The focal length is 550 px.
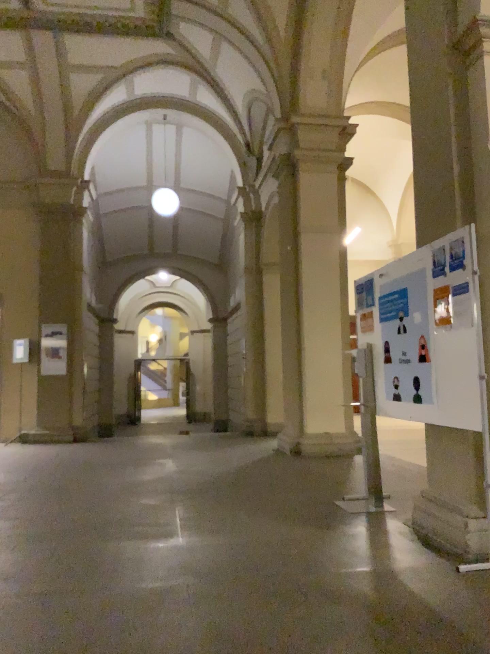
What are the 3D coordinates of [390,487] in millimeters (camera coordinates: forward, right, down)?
(4910, 1320, 1512)

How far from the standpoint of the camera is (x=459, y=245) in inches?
134

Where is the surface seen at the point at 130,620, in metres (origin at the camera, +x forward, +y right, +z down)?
(2.45, -0.51, 1.35)

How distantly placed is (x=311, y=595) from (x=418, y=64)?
141 inches

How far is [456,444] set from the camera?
352cm

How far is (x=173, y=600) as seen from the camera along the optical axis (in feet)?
8.68

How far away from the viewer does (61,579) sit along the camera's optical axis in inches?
116

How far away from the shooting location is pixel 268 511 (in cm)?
430

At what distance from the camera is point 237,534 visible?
12.2 feet

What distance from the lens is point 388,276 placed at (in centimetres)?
428

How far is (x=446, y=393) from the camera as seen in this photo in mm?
3541

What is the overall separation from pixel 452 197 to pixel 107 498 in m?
3.68

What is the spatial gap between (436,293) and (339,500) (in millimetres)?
2045

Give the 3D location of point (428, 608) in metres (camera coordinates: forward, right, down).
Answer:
(2.52, 0.86, 1.33)

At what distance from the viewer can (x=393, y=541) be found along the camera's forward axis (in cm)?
348

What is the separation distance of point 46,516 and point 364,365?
115 inches

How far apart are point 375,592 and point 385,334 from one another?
6.95 feet
